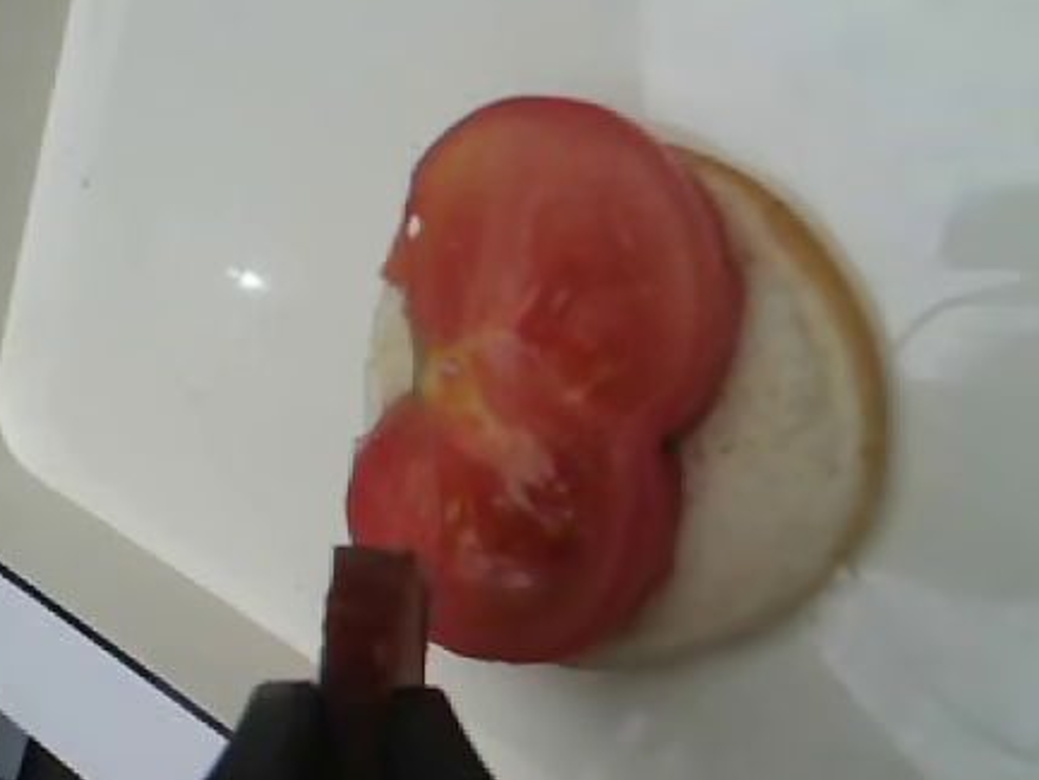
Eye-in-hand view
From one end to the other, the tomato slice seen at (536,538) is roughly 56 mm.
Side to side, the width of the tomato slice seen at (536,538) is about 39 mm.
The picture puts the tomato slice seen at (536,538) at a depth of 188 mm.
